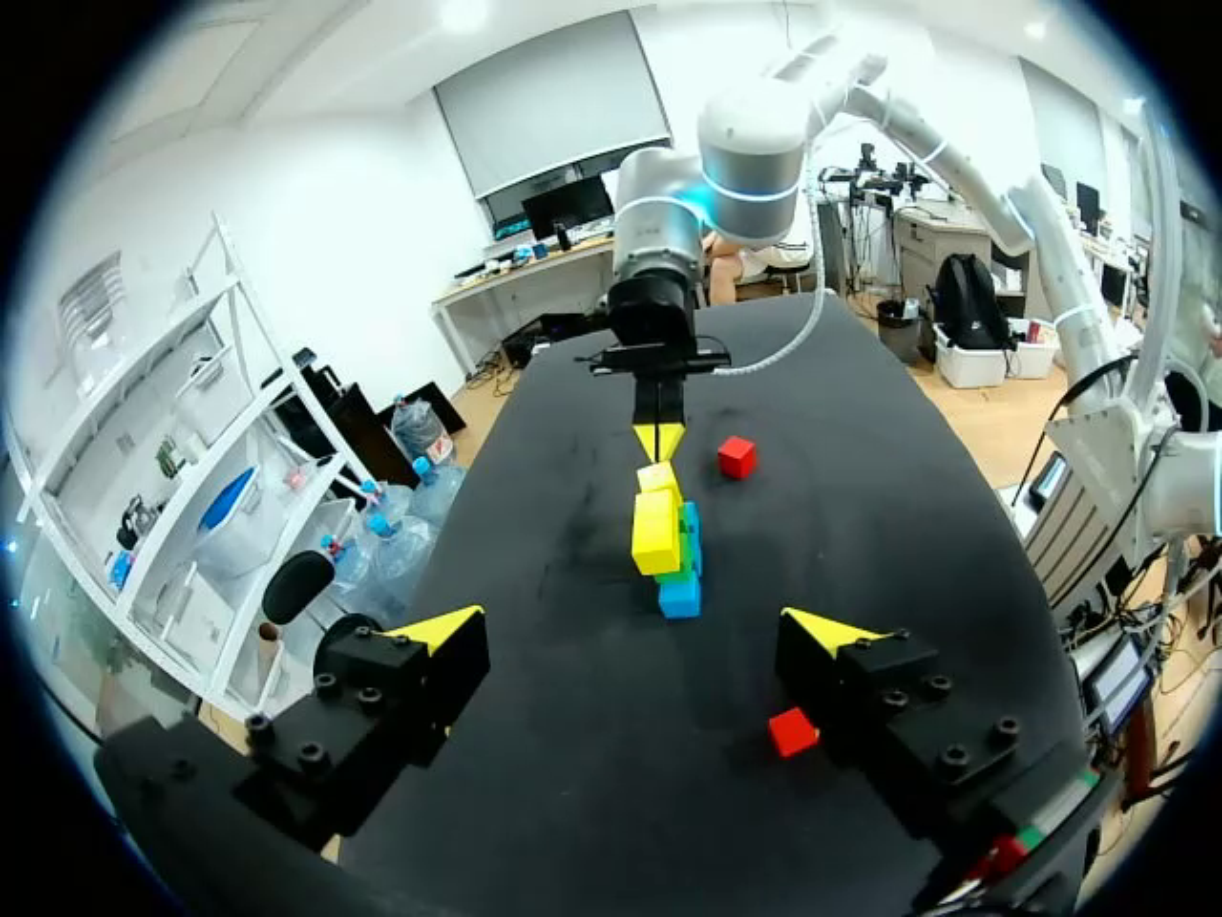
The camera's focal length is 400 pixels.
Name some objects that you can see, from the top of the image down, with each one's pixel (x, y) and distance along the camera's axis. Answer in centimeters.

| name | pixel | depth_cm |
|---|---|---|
| black computer monitor | [581, 201] | 250.0 |
| wooden desk | [484, 287] | 247.9 |
| yellow block | [669, 434] | 36.6 |
| red cube | [737, 455] | 41.7 |
| yellow block | [659, 476] | 34.3 |
| clear plastic water bottle | [432, 501] | 128.2 |
| yellow block | [655, 533] | 29.5 |
| clear plastic water bottle | [403, 549] | 110.4 |
| blue block | [676, 598] | 31.6 |
| yellow block | [831, 635] | 7.9 |
| red cube | [793, 732] | 20.7 |

